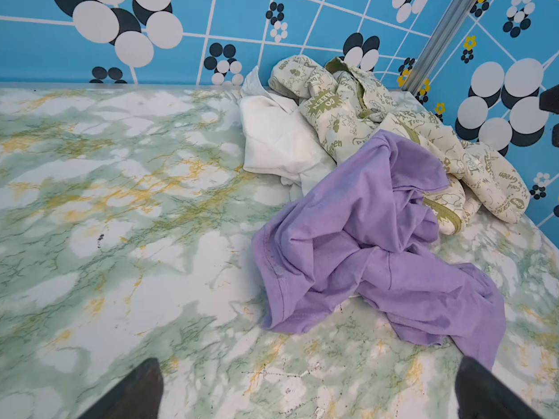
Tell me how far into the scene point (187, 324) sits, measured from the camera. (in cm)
32.2 centimeters
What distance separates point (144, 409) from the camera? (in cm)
9.4 centimeters
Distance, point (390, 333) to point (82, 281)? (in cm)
35.2 centimeters
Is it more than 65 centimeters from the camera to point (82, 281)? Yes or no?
no
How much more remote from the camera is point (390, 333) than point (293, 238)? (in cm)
5.5 centimeters
